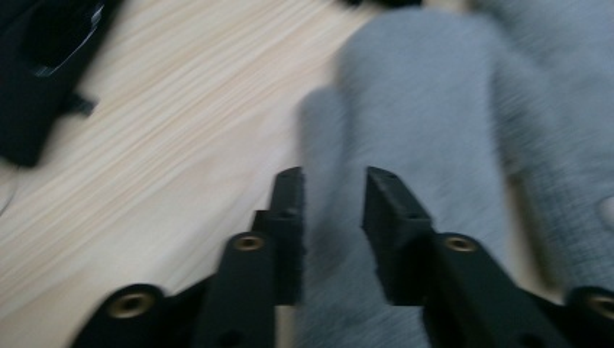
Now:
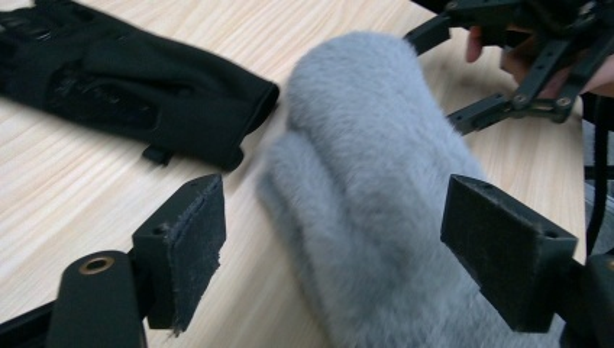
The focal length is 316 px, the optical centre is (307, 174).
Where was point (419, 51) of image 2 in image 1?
out of view
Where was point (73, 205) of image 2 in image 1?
[285, 28]
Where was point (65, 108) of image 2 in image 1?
out of view
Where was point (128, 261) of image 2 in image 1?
on the gripper
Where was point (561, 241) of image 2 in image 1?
on the gripper
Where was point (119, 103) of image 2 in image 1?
out of view
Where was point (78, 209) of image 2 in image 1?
[289, 32]
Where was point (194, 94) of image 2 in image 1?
out of view
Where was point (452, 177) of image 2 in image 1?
on the gripper
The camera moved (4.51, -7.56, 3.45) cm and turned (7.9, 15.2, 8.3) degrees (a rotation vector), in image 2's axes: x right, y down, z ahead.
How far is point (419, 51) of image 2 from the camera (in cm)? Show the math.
Match in image 1: out of view, so can't triangulate
Depth by eye: about 26.2 cm
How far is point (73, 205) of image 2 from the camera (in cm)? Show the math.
Match in image 1: (285, 28)
Lens distortion: small
Corrected for the turn = (285, 28) rotated by (-7.9, -15.2, -8.3) degrees = (182, 82)
Parallax in y = 82 - 205 = -123 px
Pixels from centre = 82 - 174 = -92 px
Depth = (focal length * move down - pixels from centre * move ahead) / parallax = (316 * (-7.56) - (-92) * 3.45) / (-123) = (-2388.96 - (-317.4)) / (-123) = -2071.56 / (-123) = 16.8 cm
